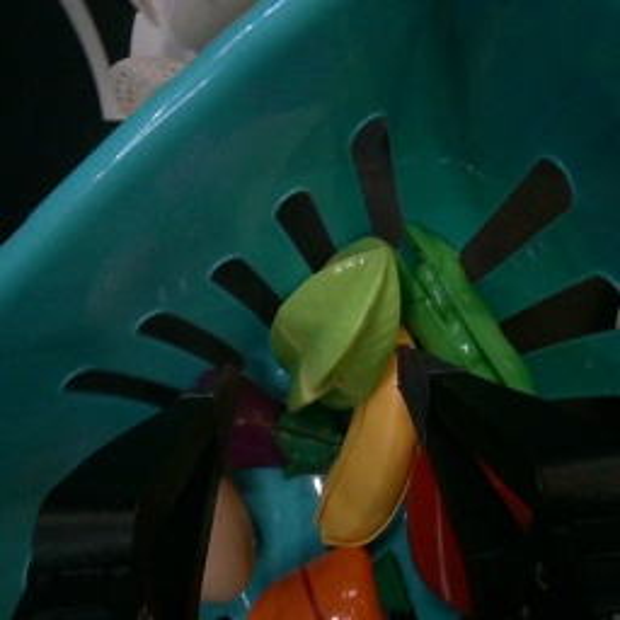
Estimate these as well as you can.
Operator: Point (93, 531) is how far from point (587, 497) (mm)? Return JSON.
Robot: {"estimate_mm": 93}
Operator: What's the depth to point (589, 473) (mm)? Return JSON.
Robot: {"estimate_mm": 72}
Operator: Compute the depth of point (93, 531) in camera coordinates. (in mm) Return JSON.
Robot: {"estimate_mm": 69}
